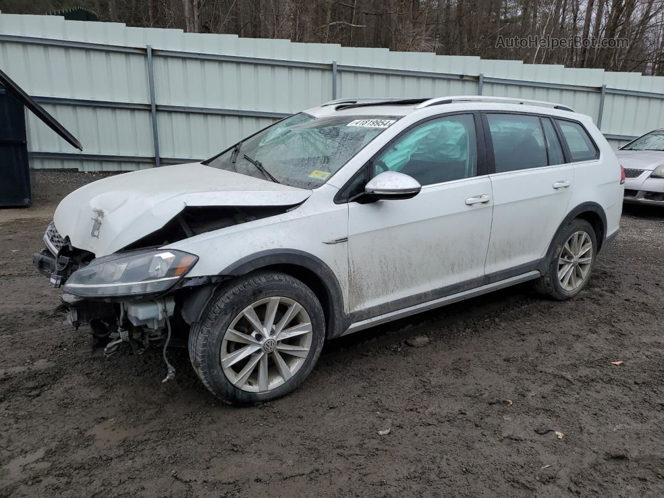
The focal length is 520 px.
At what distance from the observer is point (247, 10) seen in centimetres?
2066

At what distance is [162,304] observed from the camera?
2625mm

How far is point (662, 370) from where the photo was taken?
11.6ft

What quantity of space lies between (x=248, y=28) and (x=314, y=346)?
21.0 m

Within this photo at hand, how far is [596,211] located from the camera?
4664mm

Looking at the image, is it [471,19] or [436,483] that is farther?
[471,19]

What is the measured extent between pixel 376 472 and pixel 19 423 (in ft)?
6.25

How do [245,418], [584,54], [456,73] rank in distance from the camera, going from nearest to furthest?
[245,418], [456,73], [584,54]

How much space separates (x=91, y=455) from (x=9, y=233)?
494 centimetres

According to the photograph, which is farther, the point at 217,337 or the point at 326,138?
the point at 326,138

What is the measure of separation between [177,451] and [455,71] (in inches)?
435

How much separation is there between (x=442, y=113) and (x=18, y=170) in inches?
253

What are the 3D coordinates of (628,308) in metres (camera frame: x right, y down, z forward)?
(2.65, 0.53, 4.65)

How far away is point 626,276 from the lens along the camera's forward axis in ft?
18.3

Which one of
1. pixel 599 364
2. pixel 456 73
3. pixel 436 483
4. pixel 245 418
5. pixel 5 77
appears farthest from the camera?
pixel 456 73

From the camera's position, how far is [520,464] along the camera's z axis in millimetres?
2541

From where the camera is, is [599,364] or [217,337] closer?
[217,337]

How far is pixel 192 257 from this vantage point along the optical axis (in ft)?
8.63

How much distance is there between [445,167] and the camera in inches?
145

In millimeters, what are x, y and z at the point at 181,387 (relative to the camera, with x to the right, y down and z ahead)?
(-911, 839, 3139)

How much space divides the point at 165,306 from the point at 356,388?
4.21 feet

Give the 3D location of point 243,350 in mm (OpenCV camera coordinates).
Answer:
(-489, 557, 2854)

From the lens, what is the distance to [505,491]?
2.36 metres
